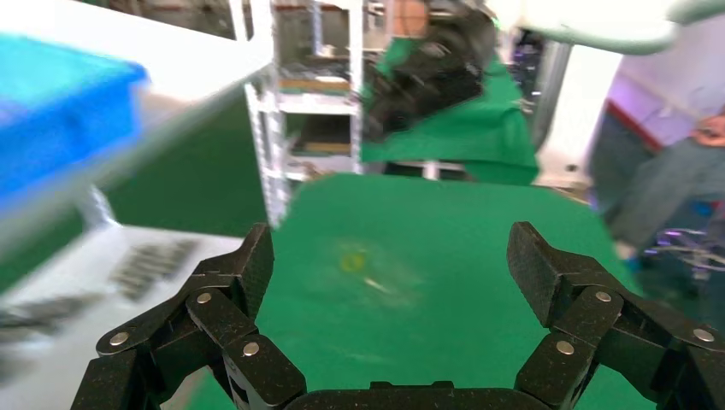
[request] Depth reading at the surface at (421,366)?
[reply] 47 centimetres.
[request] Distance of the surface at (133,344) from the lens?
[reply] 9 centimetres.
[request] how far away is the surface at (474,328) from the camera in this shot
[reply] 51 centimetres.
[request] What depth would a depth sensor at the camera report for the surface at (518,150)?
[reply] 141 centimetres.
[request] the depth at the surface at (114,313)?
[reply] 70 centimetres.
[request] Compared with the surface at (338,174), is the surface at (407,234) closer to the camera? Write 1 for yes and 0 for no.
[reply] 1
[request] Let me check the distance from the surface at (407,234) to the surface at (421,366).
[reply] 26 centimetres.
